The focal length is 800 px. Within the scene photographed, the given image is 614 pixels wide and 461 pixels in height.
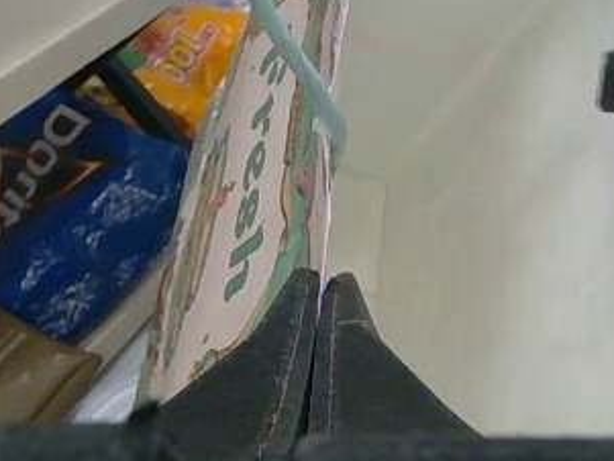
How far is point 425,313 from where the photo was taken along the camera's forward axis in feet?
1.026

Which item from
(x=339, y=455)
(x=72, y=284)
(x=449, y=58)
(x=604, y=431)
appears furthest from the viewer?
(x=72, y=284)

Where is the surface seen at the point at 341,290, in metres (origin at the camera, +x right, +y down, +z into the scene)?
(0.006, 0.010, 0.134)

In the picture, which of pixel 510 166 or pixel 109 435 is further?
pixel 510 166

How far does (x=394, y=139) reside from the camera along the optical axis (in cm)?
33.4

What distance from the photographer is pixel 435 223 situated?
319mm

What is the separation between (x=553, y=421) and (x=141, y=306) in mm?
346

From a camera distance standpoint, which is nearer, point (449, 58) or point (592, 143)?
point (592, 143)

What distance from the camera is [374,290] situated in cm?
34.1

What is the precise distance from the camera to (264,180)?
0.180 m

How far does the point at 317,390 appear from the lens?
3.61 inches

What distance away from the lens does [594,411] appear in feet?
0.727

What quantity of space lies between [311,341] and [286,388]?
18 mm

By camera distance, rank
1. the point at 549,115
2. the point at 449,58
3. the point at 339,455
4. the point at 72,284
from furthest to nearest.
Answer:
the point at 72,284
the point at 449,58
the point at 549,115
the point at 339,455

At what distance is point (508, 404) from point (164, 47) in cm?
48.8

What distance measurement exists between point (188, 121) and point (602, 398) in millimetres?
468

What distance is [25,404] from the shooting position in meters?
0.453

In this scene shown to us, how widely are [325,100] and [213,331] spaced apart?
0.223 feet

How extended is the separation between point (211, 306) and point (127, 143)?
0.361 m

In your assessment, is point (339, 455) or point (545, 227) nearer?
point (339, 455)

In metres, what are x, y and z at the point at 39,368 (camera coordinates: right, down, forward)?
(-0.151, 0.077, 0.466)

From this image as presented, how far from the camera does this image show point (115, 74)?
1.860ft

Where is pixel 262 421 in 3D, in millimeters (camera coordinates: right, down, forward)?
(-4, 19, 82)
